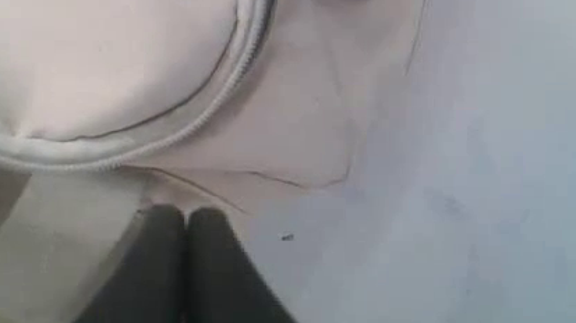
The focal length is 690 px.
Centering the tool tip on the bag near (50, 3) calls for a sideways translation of 2in left.
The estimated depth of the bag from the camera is 9in.
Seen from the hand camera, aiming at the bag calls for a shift up.
